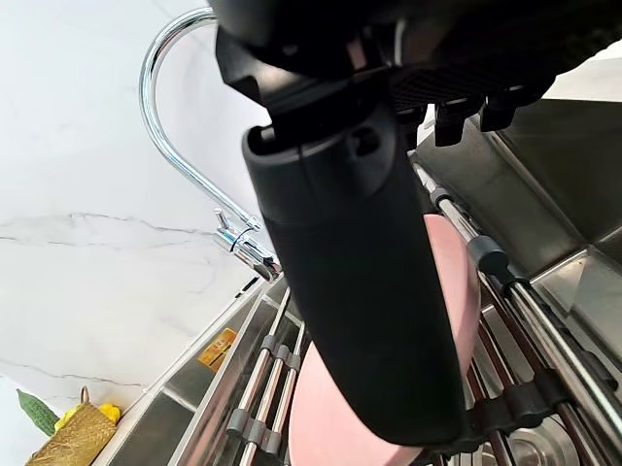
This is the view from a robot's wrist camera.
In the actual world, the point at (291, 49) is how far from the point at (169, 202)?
492 millimetres

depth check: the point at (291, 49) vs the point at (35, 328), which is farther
the point at (35, 328)

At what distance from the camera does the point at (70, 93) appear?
414 millimetres

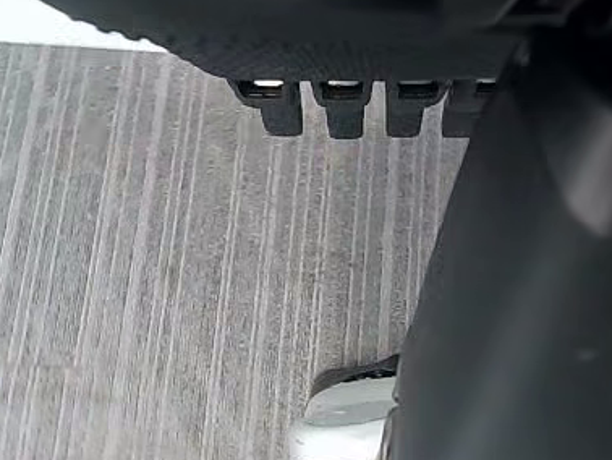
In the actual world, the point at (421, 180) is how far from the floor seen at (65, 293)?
475 millimetres

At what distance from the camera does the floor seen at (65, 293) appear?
643 millimetres

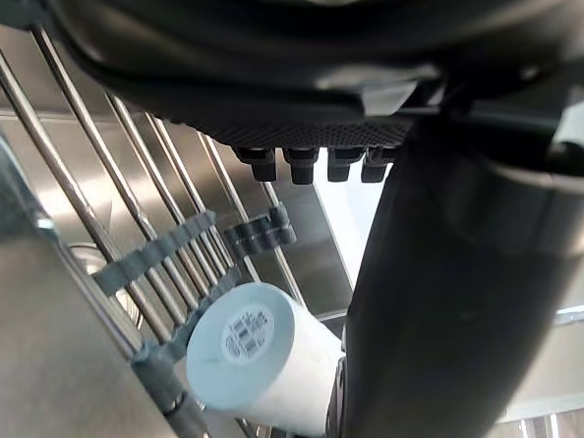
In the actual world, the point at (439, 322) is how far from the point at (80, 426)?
91 millimetres

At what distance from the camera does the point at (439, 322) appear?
49 millimetres

